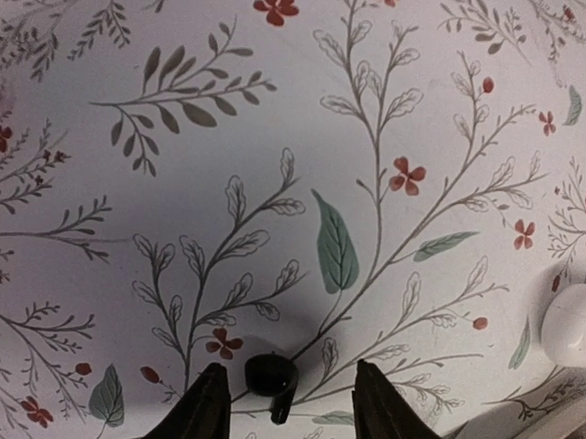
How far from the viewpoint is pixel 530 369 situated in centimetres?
11.6

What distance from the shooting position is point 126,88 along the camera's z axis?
99 mm

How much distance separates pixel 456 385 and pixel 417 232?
2.82 inches

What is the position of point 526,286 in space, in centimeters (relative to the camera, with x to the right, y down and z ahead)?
(10.3, 3.0, 11.4)

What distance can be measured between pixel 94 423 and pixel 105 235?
86mm

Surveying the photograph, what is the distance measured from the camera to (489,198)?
0.110m

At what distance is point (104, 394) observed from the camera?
0.336 ft

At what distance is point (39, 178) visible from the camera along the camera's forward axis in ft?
0.319

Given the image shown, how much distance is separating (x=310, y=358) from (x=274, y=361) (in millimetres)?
13

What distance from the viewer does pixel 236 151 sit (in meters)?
0.103

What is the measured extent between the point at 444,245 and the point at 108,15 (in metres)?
0.160

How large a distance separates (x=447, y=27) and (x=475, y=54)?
0.016 m

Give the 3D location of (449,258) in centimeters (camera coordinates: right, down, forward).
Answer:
(5.8, 1.5, 11.0)

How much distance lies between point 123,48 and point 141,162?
47mm

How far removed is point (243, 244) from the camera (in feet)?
0.342

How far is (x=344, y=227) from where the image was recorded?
0.350 feet

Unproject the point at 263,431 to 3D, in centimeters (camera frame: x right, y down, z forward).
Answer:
(-1.1, 8.3, 10.8)

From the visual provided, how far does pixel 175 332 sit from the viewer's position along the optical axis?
104mm
